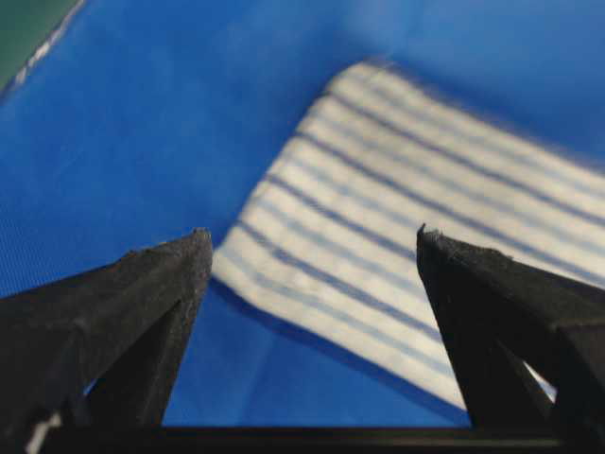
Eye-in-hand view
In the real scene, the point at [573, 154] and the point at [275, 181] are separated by 14.3 centimetres, point to point.
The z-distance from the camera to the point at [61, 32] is 32.2 centimetres.
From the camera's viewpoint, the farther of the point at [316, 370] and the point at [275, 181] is the point at [275, 181].
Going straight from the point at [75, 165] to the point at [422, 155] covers 16.4 centimetres.
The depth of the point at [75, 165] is 28.3 centimetres.
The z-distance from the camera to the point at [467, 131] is 29.2 centimetres.
